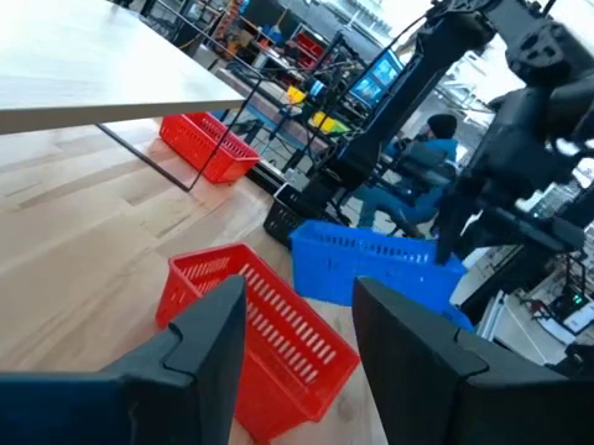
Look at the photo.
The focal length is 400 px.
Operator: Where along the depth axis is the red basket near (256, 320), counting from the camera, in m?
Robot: The depth is 0.38 metres.
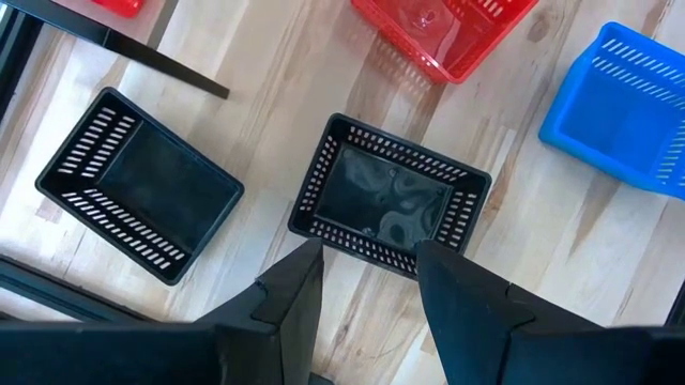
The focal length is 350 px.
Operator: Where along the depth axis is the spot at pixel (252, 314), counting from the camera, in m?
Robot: The depth is 0.06 metres.
